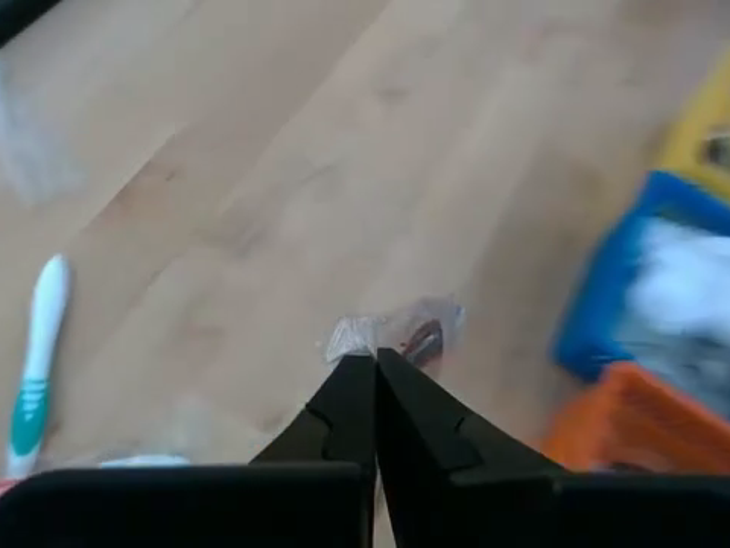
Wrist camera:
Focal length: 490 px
Operator: Where along the depth axis is the spot at pixel (198,187), counting from the camera?
A) 151 mm B) 83 mm C) 46 mm D) 275 mm
Robot: D
Operator: Measured from the camera, is the spot at pixel (723,143) farther than the spot at pixel (595,294)?
A) No B) Yes
Robot: B
Operator: Of the spot at pixel (508,37) and the spot at pixel (478,157), which one is farther from the camera?
A) the spot at pixel (478,157) B) the spot at pixel (508,37)
Robot: B
Operator: How far is the spot at pixel (198,187) to the spot at pixel (723,143)?
A) 363 mm B) 572 mm
Robot: A
Operator: Of the spot at pixel (461,299) and the spot at pixel (552,194), is the latter farther from the camera?
A) Yes B) No
Robot: A
Operator: The spot at pixel (552,194) from the spot at pixel (595,294), distance?
A) 138 mm B) 46 mm C) 66 mm D) 96 mm
Robot: D
